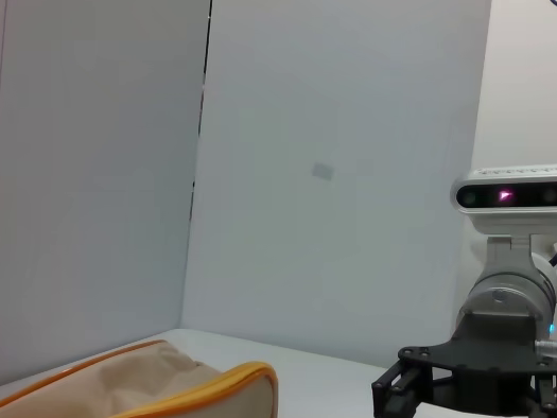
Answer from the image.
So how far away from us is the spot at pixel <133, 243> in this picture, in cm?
86.4 cm.

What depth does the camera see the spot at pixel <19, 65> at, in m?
It's 0.620 m away.

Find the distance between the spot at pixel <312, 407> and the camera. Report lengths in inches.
Roughly 27.4 in from the viewpoint.

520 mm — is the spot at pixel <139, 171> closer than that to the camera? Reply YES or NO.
NO

